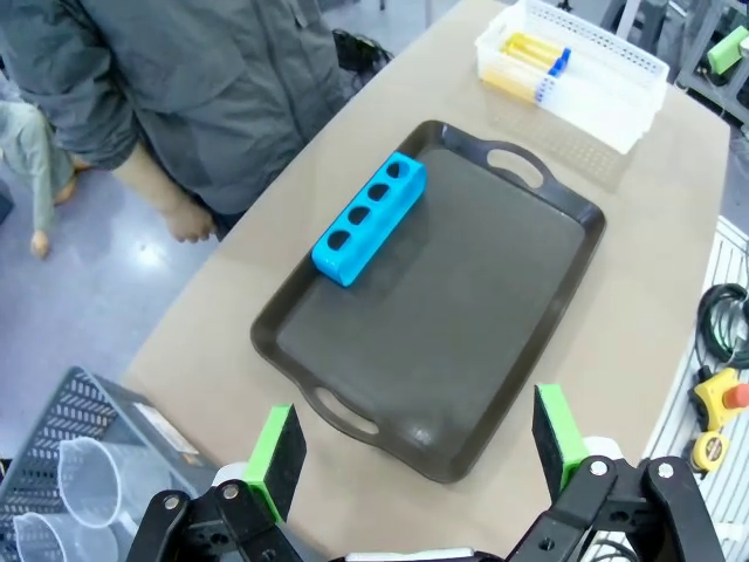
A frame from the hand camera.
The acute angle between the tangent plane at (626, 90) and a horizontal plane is 12°.
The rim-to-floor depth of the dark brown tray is 2.4 centimeters.
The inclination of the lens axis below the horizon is 68°.
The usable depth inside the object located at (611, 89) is 7.3 centimeters.
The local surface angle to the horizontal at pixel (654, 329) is 0°.
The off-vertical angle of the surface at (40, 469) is 1°.
